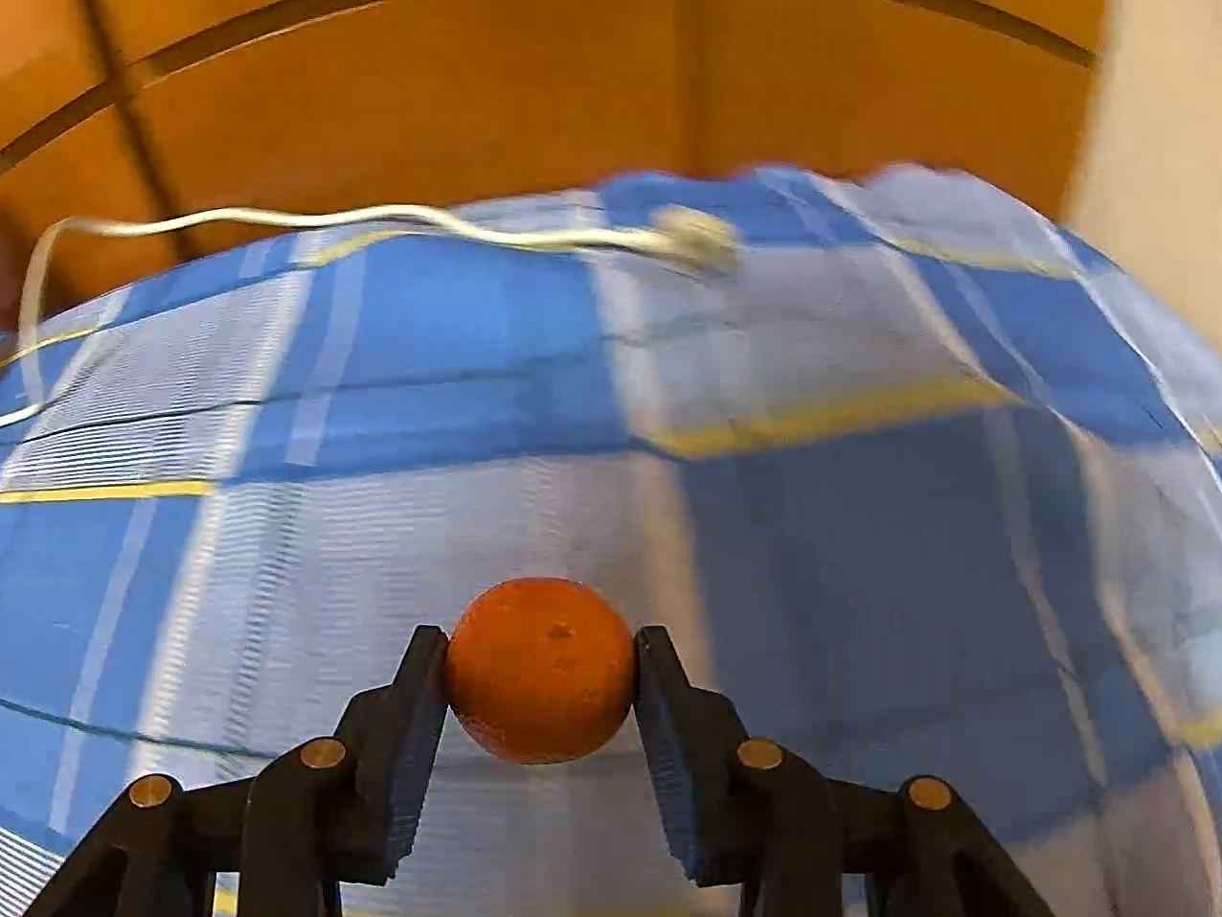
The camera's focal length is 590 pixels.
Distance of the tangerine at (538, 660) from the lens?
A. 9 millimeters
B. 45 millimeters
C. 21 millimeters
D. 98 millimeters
D. 98 millimeters
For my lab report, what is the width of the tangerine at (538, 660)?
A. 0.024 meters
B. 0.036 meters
B. 0.036 meters
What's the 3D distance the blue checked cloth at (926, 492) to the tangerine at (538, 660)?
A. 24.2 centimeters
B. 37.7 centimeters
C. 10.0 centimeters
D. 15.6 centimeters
D. 15.6 centimeters
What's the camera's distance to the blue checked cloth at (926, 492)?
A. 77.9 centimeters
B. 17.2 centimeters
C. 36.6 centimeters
B. 17.2 centimeters
